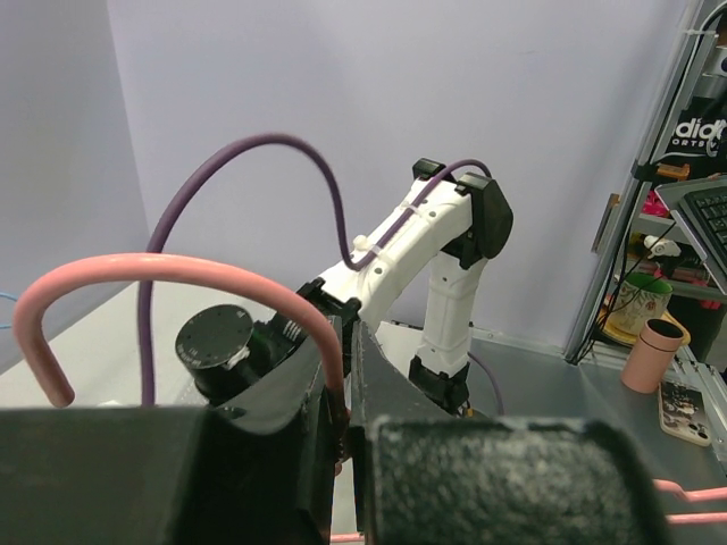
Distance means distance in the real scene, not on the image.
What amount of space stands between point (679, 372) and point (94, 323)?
120.7 cm

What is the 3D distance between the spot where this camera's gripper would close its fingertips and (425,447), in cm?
11.7

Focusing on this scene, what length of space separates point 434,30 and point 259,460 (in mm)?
841

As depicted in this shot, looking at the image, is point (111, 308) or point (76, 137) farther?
point (111, 308)

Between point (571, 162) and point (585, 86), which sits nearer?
point (585, 86)

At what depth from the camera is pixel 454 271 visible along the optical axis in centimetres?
54.5

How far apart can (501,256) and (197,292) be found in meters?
0.69

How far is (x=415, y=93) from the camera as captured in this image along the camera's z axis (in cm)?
80.5

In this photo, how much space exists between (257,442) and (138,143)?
1142 millimetres

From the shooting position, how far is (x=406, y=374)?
852mm

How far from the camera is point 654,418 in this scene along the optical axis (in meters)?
0.80

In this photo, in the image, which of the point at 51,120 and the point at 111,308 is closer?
the point at 51,120

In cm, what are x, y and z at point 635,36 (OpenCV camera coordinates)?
(42.2, -37.0, 67.9)

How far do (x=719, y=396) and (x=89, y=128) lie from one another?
52.98 inches

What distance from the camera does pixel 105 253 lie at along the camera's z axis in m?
1.00

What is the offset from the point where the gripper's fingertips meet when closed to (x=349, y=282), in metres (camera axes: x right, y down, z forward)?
(-0.006, -0.013, 0.264)

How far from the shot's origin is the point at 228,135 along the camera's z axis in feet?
3.10

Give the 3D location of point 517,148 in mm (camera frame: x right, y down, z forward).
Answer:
(281, -233, 800)

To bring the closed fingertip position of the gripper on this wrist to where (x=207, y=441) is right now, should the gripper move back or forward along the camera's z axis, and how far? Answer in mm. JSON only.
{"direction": "back", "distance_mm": 116}

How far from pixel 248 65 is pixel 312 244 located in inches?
15.20

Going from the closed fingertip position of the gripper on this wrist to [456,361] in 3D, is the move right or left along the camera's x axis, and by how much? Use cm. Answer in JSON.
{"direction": "right", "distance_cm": 13.8}

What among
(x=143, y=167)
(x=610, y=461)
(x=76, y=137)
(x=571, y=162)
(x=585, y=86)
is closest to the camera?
(x=610, y=461)

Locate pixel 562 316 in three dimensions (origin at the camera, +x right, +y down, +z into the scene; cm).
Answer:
(42.0, 8.0, 92.5)

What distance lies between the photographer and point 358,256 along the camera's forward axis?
0.43 meters

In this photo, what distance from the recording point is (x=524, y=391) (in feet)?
2.74

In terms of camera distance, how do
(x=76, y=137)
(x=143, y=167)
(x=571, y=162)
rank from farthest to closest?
(x=143, y=167) > (x=76, y=137) > (x=571, y=162)

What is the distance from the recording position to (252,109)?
90.2 cm
